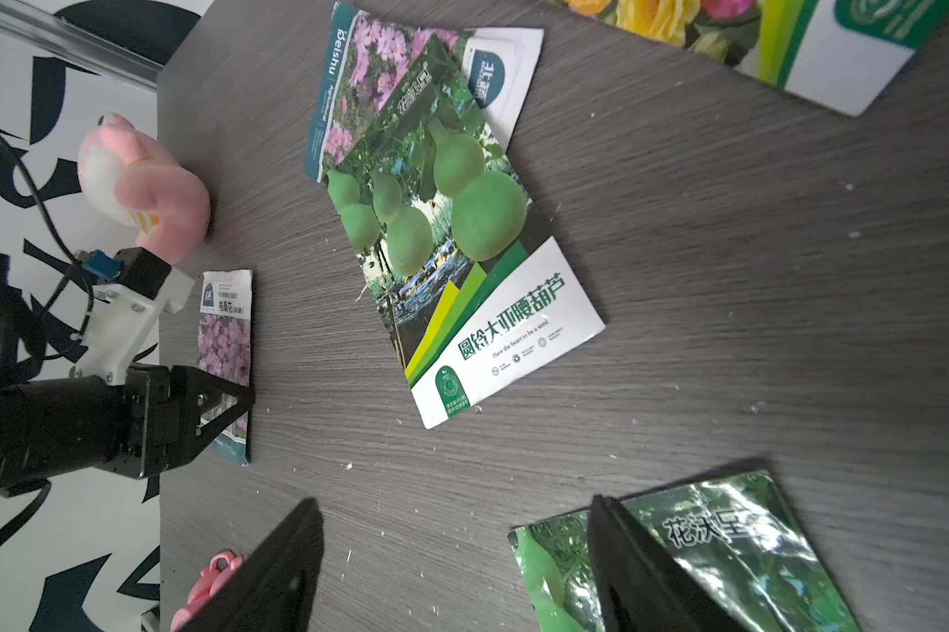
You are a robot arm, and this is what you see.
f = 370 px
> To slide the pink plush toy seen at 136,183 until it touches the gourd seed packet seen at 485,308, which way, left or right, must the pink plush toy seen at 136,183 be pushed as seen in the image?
right
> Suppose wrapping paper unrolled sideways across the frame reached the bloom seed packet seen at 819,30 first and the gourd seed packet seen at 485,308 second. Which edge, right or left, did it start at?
right
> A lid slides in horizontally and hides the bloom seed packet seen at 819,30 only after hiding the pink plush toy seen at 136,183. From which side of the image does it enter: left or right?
left
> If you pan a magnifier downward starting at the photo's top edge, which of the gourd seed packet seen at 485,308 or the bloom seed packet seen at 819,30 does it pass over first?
the bloom seed packet
